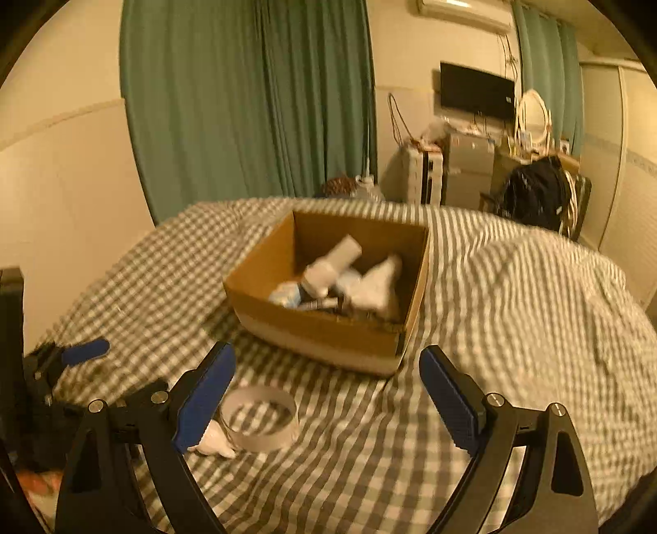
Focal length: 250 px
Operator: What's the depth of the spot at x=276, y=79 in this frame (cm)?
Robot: The depth is 166.7 cm.
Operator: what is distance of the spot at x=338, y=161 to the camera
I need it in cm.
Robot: The spot at x=338, y=161 sits about 217.6 cm away.
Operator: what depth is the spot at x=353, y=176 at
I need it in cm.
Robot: Around 221.9 cm.
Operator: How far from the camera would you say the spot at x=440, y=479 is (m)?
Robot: The spot at x=440, y=479 sits about 0.111 m away.
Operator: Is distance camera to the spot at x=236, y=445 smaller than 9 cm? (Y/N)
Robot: N.
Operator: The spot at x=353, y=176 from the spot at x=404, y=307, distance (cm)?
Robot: My estimate is 213.0 cm.
